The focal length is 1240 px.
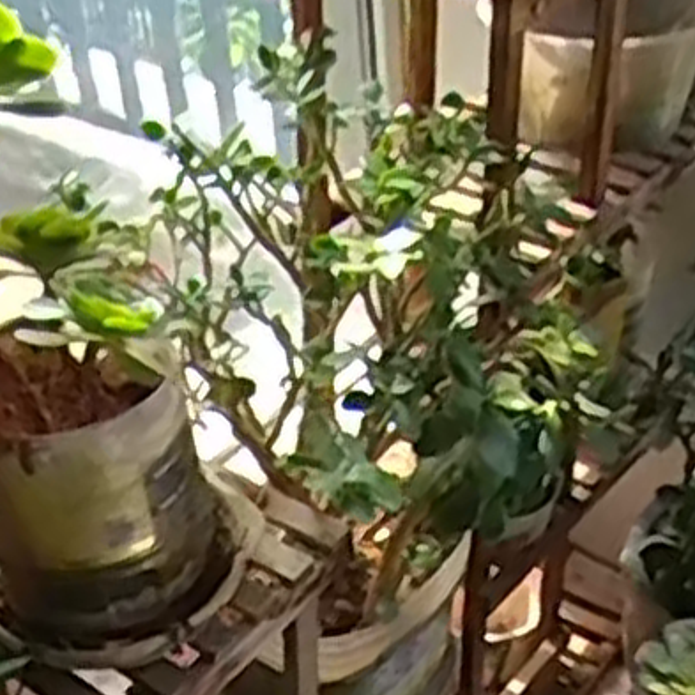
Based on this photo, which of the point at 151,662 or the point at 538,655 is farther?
the point at 538,655

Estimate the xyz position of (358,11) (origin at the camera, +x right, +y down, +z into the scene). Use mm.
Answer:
(12, -396, 1480)

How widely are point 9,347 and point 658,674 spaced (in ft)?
1.728

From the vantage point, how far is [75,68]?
7.550ft

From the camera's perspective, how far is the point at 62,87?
92.94 inches

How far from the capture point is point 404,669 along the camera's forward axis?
1.158 m

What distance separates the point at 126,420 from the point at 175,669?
19.4cm

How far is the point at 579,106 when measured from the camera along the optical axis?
3.721ft

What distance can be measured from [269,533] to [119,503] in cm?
17.1

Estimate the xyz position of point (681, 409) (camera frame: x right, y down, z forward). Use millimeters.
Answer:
(349, 65, 1313)

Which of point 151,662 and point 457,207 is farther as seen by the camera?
point 457,207

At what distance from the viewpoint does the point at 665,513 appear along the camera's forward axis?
1325mm

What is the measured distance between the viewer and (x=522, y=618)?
5.148 feet

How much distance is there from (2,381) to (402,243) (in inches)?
11.11

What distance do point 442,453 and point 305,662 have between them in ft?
0.805

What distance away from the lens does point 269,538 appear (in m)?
0.905

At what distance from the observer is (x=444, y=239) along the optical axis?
0.978 metres

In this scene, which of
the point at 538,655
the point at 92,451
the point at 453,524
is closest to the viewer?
the point at 92,451

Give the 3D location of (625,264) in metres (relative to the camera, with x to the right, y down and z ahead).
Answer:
(0.307, -0.091, 1.393)

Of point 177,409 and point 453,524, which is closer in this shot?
point 177,409

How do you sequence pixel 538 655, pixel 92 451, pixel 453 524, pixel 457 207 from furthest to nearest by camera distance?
pixel 538 655 > pixel 457 207 > pixel 453 524 > pixel 92 451

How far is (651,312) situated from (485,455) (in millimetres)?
601

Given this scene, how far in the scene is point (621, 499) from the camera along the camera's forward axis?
1633mm
